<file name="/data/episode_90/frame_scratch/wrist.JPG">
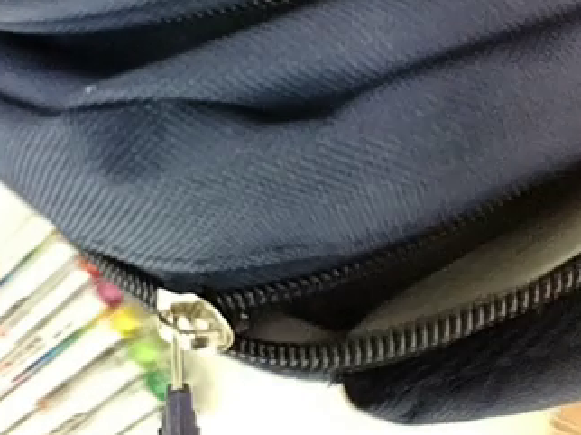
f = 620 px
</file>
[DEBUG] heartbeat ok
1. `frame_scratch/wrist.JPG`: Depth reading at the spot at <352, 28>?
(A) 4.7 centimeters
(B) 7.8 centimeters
B
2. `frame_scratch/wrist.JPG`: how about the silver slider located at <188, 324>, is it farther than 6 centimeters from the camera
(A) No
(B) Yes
B
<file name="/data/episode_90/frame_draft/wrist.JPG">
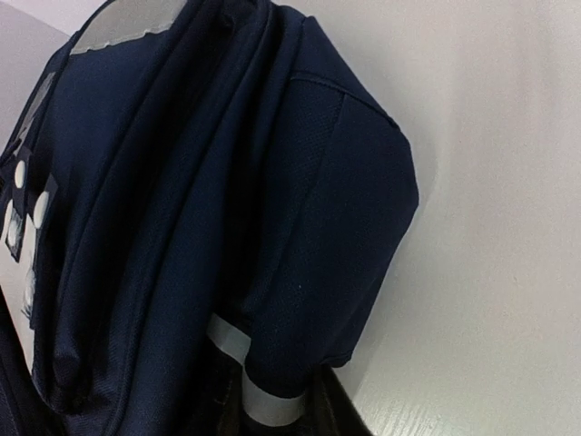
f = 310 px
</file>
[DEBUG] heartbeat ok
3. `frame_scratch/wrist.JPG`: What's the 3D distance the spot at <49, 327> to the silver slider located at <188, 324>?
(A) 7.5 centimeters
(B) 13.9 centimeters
B
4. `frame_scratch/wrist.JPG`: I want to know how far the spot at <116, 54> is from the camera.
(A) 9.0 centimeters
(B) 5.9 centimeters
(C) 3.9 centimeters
A
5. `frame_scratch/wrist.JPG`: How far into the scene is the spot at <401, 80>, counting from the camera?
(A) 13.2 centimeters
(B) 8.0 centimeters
B
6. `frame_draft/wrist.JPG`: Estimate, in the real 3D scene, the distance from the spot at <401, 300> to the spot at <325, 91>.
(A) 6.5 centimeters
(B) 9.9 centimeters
B
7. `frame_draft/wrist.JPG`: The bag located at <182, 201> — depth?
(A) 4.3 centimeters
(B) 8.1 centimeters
B
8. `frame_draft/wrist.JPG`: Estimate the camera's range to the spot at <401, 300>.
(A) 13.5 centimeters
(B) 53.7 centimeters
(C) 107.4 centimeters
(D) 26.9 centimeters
A
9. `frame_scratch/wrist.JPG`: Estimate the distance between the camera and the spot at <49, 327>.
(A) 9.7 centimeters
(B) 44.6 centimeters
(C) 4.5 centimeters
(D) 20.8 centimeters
D
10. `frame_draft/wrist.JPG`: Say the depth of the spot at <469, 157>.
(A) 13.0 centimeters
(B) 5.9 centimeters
A
